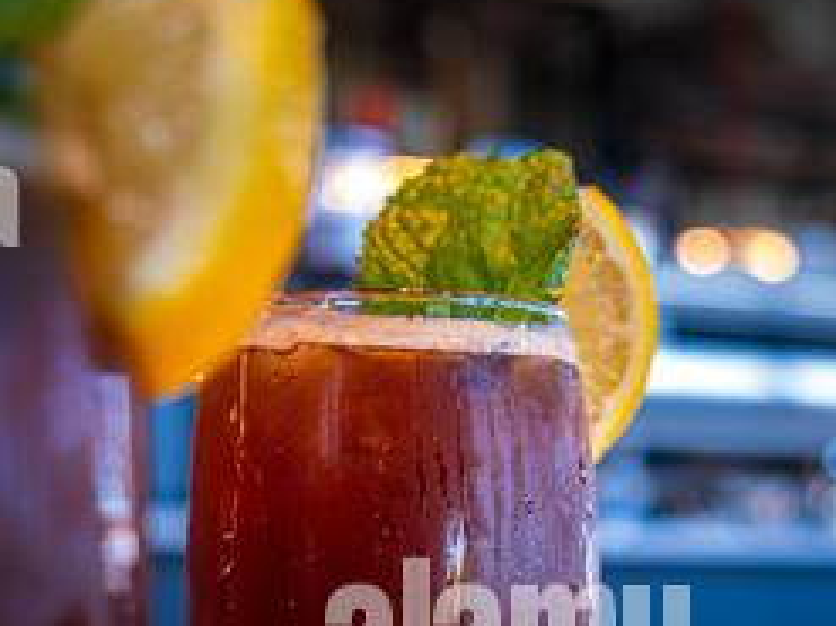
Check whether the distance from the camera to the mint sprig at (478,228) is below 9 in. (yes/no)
no
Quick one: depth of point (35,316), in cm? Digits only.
40.3
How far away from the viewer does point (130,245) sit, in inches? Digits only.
16.3
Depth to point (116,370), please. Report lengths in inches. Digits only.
16.5
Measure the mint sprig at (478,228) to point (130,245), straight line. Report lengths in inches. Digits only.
6.2
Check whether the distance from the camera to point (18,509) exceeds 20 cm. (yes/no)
yes
